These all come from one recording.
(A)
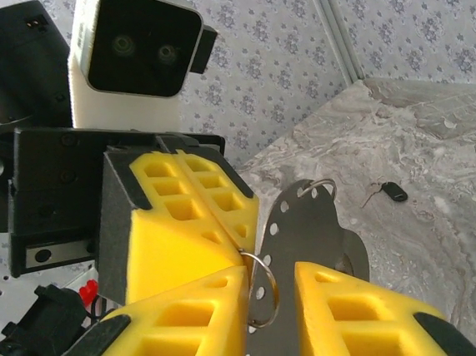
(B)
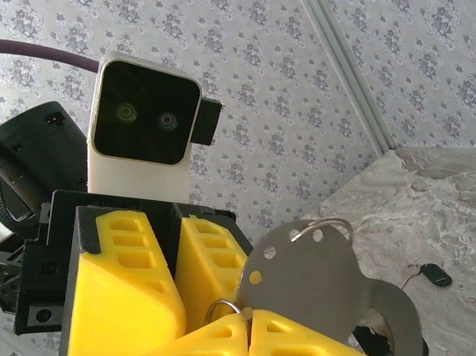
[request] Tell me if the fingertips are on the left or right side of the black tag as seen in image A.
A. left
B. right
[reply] A.
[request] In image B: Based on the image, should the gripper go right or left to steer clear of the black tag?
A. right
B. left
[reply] B.
